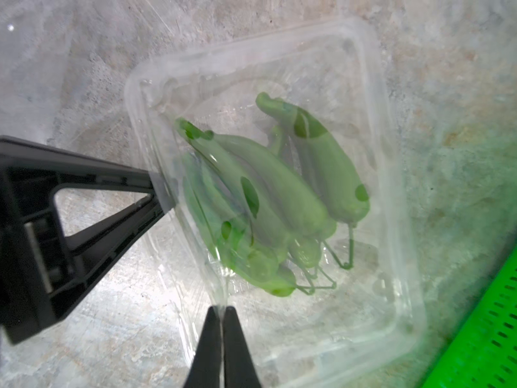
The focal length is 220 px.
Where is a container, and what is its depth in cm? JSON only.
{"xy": [319, 338], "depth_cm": 18.9}
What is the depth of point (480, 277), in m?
0.190
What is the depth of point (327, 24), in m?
0.175
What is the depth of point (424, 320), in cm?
19.1
